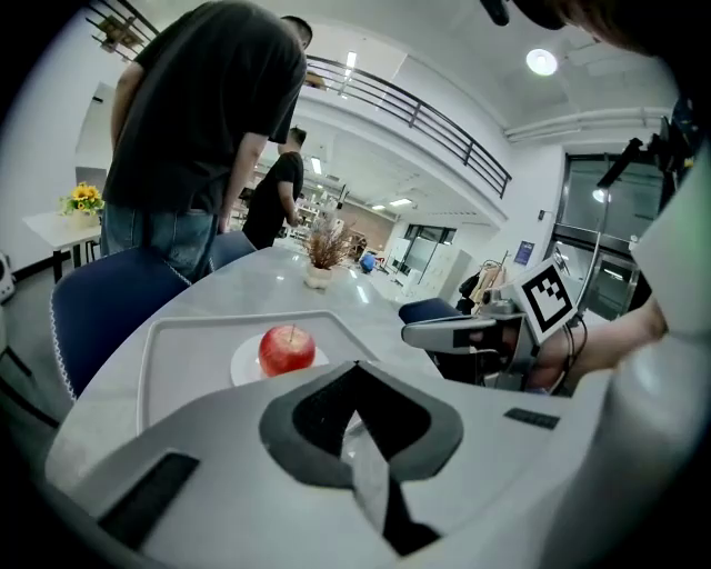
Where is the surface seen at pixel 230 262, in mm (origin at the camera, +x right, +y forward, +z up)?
(-491, 586, 78)

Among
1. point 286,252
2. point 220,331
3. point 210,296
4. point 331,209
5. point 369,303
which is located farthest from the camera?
point 331,209

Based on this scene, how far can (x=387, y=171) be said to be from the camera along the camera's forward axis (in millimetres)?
3178

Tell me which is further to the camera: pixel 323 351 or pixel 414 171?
pixel 414 171

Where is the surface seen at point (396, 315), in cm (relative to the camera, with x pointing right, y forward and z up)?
(17.5, 66.5, -13.4)

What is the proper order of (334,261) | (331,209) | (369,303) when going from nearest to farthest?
(334,261) < (369,303) < (331,209)

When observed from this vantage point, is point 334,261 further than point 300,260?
No

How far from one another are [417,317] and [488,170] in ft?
12.26

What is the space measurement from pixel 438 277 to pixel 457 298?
662 mm

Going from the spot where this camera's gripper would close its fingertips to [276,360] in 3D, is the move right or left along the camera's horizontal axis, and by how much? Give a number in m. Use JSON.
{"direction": "left", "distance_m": 0.101}

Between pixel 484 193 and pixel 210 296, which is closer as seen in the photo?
pixel 210 296

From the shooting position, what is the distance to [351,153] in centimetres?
287.8

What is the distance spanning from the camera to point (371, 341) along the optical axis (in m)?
0.44

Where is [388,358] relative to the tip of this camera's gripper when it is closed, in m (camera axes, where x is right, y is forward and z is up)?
(0.079, 0.282, -0.136)

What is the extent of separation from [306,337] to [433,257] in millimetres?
4459

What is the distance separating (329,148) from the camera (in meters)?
2.81

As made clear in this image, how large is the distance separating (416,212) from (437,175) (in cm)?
277.0

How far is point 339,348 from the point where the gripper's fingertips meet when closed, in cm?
25.5

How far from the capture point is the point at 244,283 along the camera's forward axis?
1.499 ft

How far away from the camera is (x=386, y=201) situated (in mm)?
4627

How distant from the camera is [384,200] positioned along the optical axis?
4.65 m

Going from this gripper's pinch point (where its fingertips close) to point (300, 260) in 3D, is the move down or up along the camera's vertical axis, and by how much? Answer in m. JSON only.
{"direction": "up", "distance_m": 0.173}

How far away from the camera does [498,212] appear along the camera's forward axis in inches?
104.16

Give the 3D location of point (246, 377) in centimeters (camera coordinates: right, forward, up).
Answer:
(-15.6, 20.2, -13.9)

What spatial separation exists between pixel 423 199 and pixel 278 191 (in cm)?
389.9

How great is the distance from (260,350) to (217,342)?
0.365 feet

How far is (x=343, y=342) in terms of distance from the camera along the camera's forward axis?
368mm
